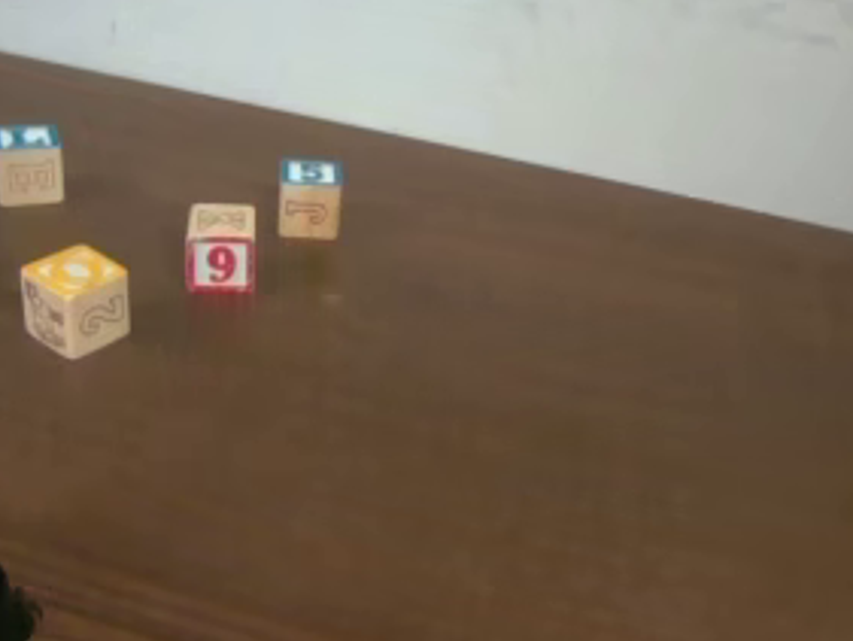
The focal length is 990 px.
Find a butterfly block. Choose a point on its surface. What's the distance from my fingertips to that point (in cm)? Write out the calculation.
Where the fingertips would meet: pixel (484, 617), depth: about 9.5 cm
Butterfly block: pixel (74, 284), depth: about 38.4 cm
Ahead = object depth - fingertip depth = 38.4 - 9.5 = 28.9 cm
Right of the fingertips: about -16.1 cm
Down from the fingertips: about -2.4 cm
Straight-line distance = sqrt(ahead^2 + right^2 + down^2) = sqrt(28.9^2 + (-16.1)^2 + (-2.4)^2) = 33.2 cm
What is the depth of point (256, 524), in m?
0.332
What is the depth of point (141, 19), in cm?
63.7
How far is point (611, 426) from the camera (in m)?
0.409
